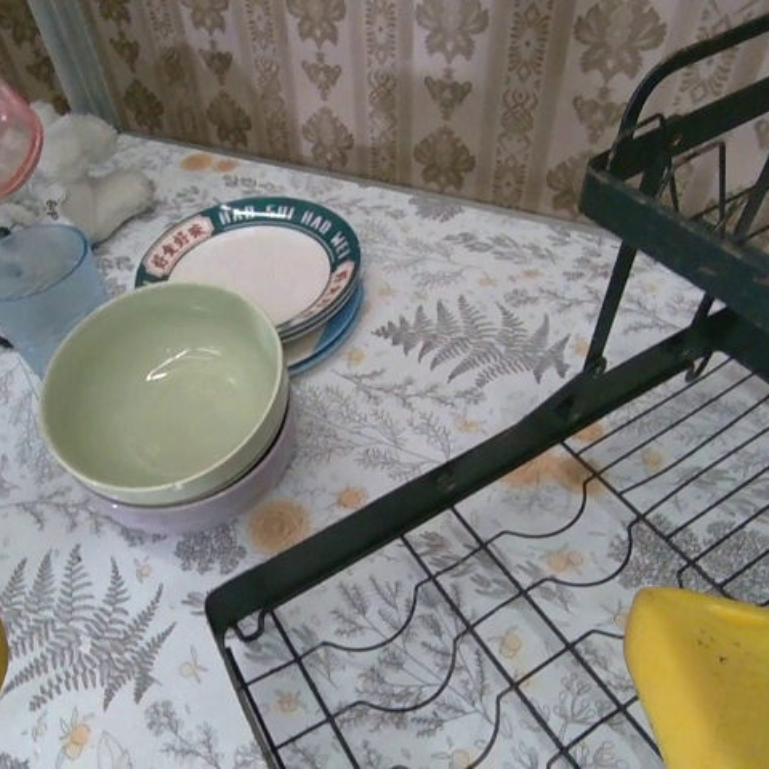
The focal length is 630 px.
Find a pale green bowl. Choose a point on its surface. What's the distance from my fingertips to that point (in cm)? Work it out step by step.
Where the fingertips would meet: pixel (315, 622), depth ≈ 9.3 cm
Pale green bowl: pixel (162, 390), depth ≈ 44.9 cm
Forward = object depth - fingertip depth = 44.9 - 9.3 = 35.6 cm
Right of the fingertips ≈ -10.5 cm
Down from the fingertips ≈ -3.1 cm
Distance = sqrt(forward^2 + right^2 + down^2) = sqrt(35.6^2 + (-10.5)^2 + (-3.1)^2) = 37.2 cm
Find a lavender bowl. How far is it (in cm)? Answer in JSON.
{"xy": [229, 494], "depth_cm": 36.9}
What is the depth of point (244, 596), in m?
0.337
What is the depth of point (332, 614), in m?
0.381
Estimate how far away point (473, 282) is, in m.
0.561
